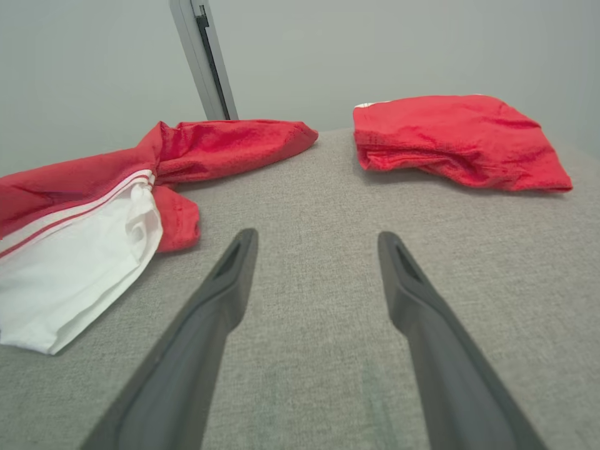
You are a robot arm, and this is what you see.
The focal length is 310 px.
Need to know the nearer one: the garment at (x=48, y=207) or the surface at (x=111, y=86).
The garment at (x=48, y=207).

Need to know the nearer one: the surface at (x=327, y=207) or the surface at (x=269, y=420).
The surface at (x=269, y=420).

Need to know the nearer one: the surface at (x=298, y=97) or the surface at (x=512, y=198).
The surface at (x=512, y=198).

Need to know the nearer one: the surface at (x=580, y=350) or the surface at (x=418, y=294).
The surface at (x=418, y=294).

